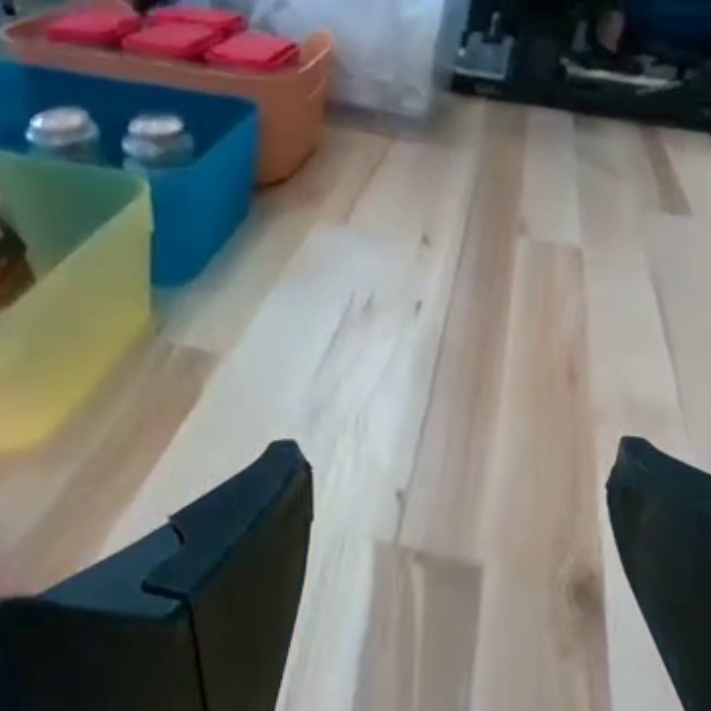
**Question:** Does reaching the yellow bin located at (56, 299) mean moving the hand left or right?
(a) right
(b) left
**Answer:** (b) left

**Question:** Would moving the gripper 0.26 metres in its pointing direction leave it still before the yellow bin located at (56, 299)?
(a) No
(b) Yes
**Answer:** (a) No

